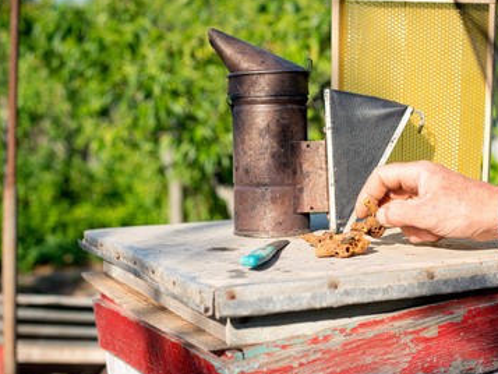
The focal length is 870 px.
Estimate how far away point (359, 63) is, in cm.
107.5
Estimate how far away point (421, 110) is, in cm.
107.9
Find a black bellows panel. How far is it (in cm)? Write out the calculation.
Location: (357, 145)
Edges: (332, 230), (371, 96)
Size in the image = sqrt((371 - 332)^2 + (230 - 96)^2) = 140 px
Real size ≈ 15.5 cm
Distance from the camera = focal length * real size / size in the image = 870 * 15.5 / 140 = 96.3 cm
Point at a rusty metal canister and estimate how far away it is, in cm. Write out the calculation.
Location: (264, 137)
Edges: (257, 48), (274, 236)
Size in the image = sqrt((274 - 257)^2 + (236 - 48)^2) = 189 px
Real size ≈ 21.4 cm
Distance from the camera = focal length * real size / size in the image = 870 * 21.4 / 189 = 98.5 cm
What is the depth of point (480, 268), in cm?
81.6
